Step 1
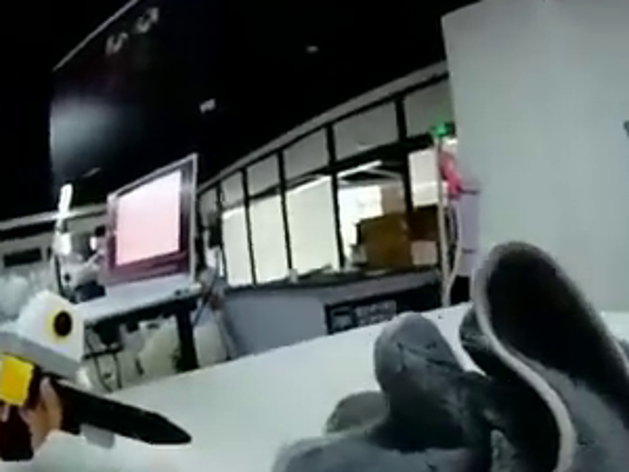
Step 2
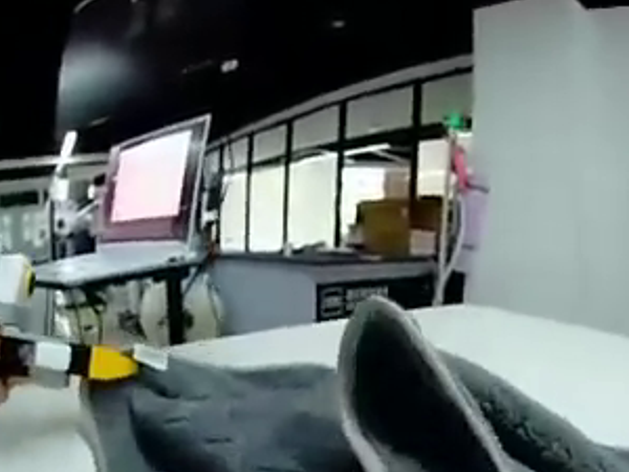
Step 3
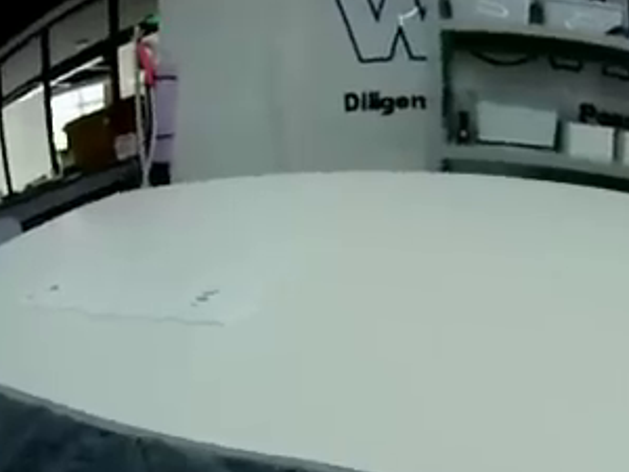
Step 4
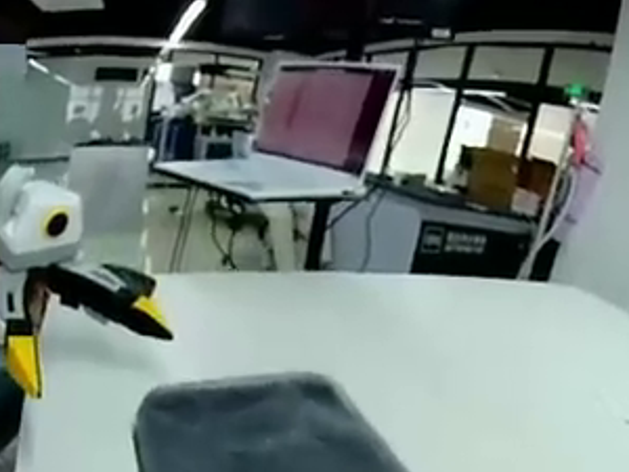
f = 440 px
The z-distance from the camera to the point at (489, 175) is 10.4ft.
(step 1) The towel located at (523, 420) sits 0.5ft from the camera.
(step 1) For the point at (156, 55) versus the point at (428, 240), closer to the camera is the point at (156, 55).
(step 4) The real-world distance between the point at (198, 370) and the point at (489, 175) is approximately 10.5ft.
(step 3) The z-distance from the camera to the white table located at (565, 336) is 0.7ft.
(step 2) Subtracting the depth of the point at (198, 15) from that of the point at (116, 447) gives -1.3ft.
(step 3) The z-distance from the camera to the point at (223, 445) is 0.5ft.
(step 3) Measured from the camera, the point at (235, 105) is 8.4ft away.
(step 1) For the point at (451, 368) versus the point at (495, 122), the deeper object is the point at (495, 122).
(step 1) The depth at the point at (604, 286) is 6.9ft.
